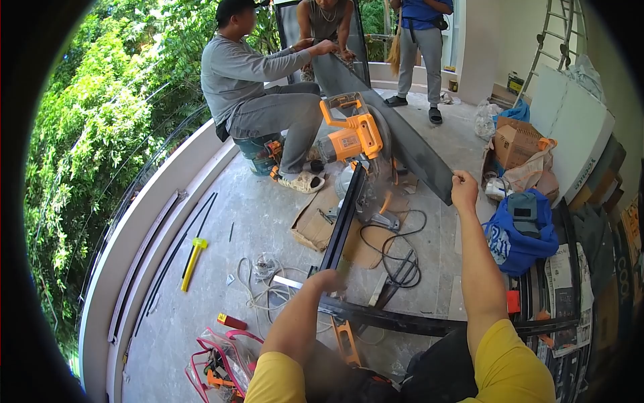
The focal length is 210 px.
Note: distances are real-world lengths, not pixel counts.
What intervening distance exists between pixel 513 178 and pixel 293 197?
119.2 centimetres

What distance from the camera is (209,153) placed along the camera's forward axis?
4.383 feet

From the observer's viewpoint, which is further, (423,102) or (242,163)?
(423,102)

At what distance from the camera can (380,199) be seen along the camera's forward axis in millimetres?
878

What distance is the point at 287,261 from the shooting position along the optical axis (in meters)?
0.839

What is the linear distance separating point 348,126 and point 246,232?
2.289 ft

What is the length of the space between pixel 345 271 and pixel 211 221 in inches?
31.54

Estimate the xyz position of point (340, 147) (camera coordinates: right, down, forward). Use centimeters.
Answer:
(0.1, -20.0, 70.0)

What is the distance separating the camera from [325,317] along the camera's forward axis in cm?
67.9

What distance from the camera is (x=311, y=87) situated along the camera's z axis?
1.108 metres

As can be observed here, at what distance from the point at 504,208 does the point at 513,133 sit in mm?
496

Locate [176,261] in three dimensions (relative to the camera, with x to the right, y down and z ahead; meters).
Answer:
(-0.896, 0.310, 0.840)

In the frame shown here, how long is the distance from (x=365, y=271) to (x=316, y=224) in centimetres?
31.8

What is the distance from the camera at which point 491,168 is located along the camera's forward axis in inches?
39.97

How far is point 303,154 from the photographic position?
972 mm

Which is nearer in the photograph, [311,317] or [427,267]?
[311,317]

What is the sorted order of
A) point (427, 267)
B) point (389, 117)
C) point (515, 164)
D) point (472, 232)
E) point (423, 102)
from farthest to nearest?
point (423, 102) > point (515, 164) > point (427, 267) > point (389, 117) > point (472, 232)

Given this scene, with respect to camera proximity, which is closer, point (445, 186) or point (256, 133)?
point (445, 186)

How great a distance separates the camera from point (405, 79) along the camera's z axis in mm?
1462

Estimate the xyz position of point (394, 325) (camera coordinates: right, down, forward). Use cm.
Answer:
(17.9, 39.4, 57.4)

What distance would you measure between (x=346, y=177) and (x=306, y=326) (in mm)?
771

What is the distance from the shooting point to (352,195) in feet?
2.979

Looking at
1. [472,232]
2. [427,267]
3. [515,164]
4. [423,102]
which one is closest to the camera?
[472,232]
